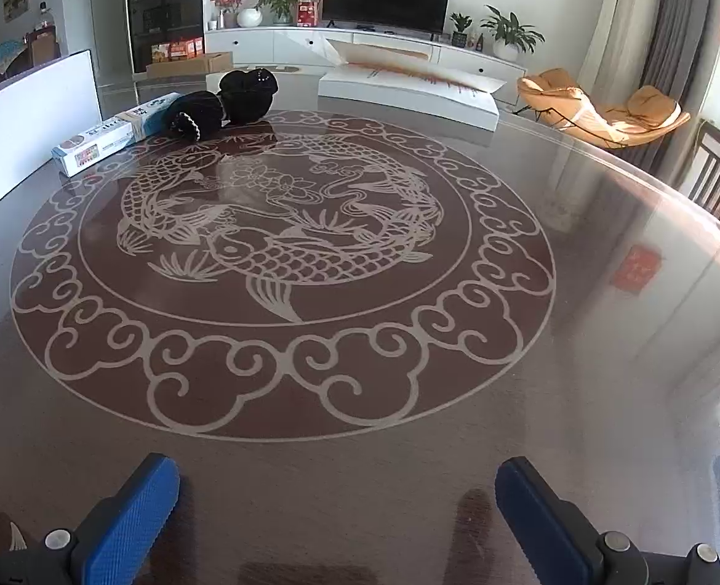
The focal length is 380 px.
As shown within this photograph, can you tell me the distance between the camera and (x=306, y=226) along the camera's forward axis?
0.203 meters

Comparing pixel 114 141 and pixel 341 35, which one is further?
pixel 341 35

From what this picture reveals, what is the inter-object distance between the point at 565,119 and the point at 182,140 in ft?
6.401

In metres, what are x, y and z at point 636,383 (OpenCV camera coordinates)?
(0.144, 0.041, 0.153)

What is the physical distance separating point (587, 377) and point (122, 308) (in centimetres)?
21.8

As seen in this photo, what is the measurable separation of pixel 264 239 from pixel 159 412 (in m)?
0.105

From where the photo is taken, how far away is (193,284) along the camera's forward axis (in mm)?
164

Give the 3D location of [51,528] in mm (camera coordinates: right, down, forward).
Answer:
(-104, 75, 76)

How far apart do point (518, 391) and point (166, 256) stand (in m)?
0.178

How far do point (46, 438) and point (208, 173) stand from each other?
201mm

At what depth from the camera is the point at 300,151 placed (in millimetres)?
278

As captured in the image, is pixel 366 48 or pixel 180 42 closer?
pixel 366 48

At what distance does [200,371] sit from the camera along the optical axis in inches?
5.18

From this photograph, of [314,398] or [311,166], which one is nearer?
[314,398]

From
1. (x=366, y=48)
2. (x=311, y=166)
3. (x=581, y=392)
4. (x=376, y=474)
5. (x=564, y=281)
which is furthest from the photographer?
(x=366, y=48)

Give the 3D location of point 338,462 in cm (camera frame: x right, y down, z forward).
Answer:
(-0.6, 5.5, 11.3)

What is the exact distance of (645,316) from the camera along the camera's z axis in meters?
0.195

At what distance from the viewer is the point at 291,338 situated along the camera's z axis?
14.8cm

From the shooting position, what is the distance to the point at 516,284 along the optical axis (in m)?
0.192

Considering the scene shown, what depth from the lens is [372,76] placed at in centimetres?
40.9

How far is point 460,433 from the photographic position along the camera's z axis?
0.126 m

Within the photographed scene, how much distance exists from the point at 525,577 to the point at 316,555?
0.229 ft

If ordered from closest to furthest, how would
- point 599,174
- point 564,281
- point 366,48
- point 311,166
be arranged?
point 564,281 < point 311,166 < point 599,174 < point 366,48
